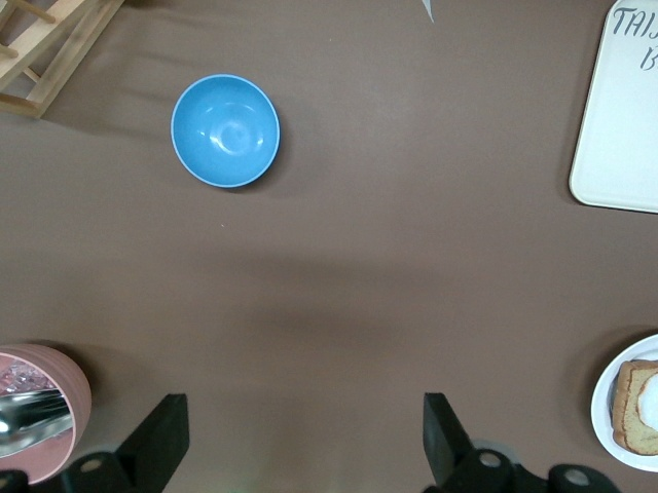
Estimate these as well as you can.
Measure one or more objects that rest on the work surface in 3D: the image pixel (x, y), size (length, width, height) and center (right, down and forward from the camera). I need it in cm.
blue bowl: [225, 129], [13.6, 13.1, 4.5], [-13.2, -14.9, 52.6] cm

